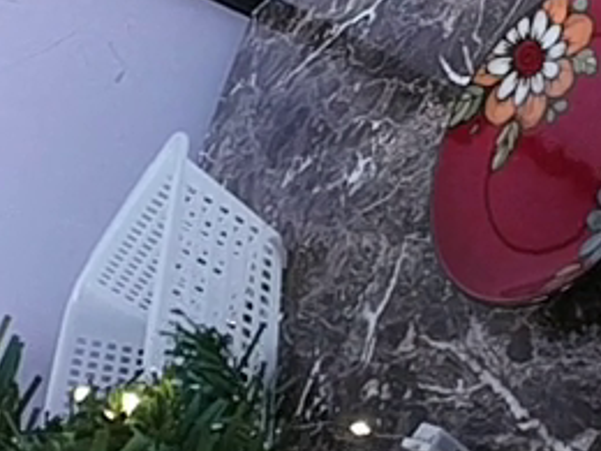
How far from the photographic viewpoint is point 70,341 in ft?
2.203

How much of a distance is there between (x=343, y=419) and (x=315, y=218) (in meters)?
0.170

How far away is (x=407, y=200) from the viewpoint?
1.475ft

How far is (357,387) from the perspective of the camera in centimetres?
42.3

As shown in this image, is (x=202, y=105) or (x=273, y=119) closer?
(x=273, y=119)

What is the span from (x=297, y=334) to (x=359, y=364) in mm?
86

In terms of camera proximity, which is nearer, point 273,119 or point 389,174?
point 389,174

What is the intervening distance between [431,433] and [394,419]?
63 mm

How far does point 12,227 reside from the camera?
2.792ft

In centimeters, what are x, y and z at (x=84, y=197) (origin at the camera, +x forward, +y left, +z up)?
(88.4, 24.6, 3.4)

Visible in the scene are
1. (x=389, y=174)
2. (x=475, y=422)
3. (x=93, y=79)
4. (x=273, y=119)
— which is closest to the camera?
(x=475, y=422)

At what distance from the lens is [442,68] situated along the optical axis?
1.541ft

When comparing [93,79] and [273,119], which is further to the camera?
[93,79]

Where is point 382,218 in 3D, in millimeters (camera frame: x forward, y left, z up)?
(468, -49, 4)

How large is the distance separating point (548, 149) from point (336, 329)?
0.182 meters

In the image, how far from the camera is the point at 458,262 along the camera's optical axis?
35.3 cm

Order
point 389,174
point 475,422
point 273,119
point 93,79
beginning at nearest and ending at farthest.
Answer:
1. point 475,422
2. point 389,174
3. point 273,119
4. point 93,79

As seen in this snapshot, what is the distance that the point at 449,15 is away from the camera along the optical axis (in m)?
0.486

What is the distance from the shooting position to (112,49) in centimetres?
90.3

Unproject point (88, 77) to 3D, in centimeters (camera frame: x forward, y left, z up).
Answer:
(89.1, 24.5, 17.3)

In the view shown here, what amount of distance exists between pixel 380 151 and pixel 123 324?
309 mm

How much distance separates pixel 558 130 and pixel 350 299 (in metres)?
0.175

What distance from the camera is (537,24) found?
369 millimetres
